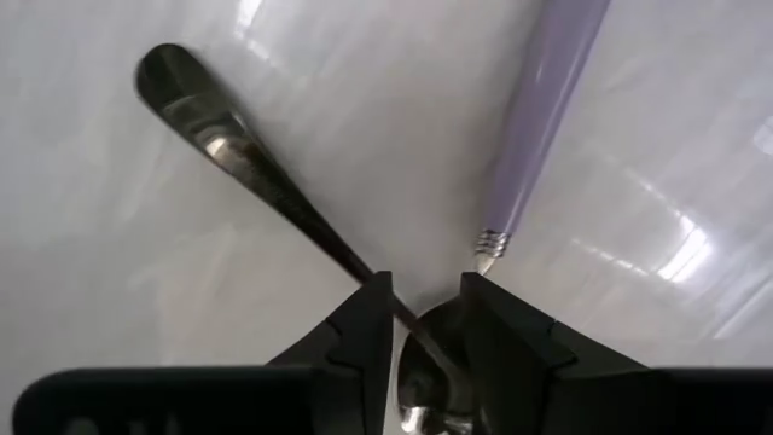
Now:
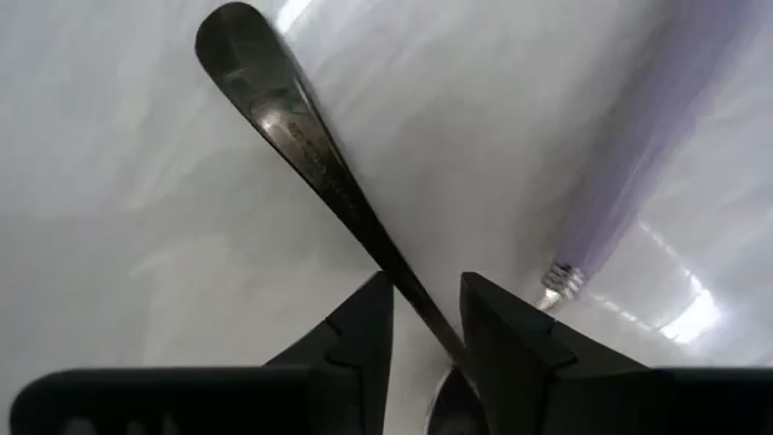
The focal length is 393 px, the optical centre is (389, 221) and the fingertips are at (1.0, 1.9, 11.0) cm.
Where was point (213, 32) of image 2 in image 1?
[150, 72]
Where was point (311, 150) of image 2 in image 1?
[256, 167]
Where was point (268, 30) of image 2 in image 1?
[201, 67]
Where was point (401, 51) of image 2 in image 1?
[326, 63]
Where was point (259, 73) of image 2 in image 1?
[199, 104]
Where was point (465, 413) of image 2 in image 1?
[423, 371]
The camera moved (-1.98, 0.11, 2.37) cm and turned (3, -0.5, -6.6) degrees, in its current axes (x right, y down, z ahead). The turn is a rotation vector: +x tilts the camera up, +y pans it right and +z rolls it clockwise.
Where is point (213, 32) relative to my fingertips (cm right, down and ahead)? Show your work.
Same point in image 1: (150, 72)
Lens distortion: small
With the camera's turn undone = (150, 72) rotated by (-3, 0.5, 6.6) degrees = (176, 70)
Disparity in y = 70 − 32 = 38 px
Pixels from centre = 70 − 221 = -151 px
Depth = (focal length × move down − pixels from centre × move ahead) ÷ disparity = (393 × 0.11 − (-151) × 2.37) ÷ 38 = (43.23 − (-357.87)) ÷ 38 = 401.1 ÷ 38 = 10.6 cm
Right of the camera = (x − centre x) × depth ÷ focal length = (213 − 389) × 10.6 ÷ 393 = -4.7 cm
Down from the camera = (y − centre y) × depth ÷ focal length = (32 − 221) × 10.6 ÷ 393 = -5.1 cm
From the fingertips = (right, down, depth) − fingertips = (-4.7, -5.1, 10.6) − (1.0, 1.9, 11.0) = (-5.7, -7.0, -0.4) cm
Between the fingers? no
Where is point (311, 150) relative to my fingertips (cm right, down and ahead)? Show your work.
Same point in image 1: (256, 167)
Lens distortion: small
With the camera's turn undone = (256, 167) rotated by (-3, 0.5, 6.6) degrees = (267, 173)
Disparity in x = 267 − 311 = -44 px
Pixels from centre = 267 − 389 = -122 px
Depth = (focal length × move right − pixels from centre × move ahead) ÷ disparity = (393 × (-1.98) − (-122) × 2.37) ÷ (-44) = (-778.14 − (-289.14)) ÷ (-44) = -489 ÷ (-44) = 11.1 cm
Right of the camera = (x − centre x) × depth ÷ focal length = (311 − 389) × 11.1 ÷ 393 = -2.2 cm
Down from the camera = (y − centre y) × depth ÷ focal length = (150 − 221) × 11.1 ÷ 393 = -2.0 cm
From the fingertips = (right, down, depth) − fingertips = (-2.2, -2.0, 11.1) − (1.0, 1.9, 11.0) = (-3.2, -3.9, 0.1) cm
Between the fingers? no
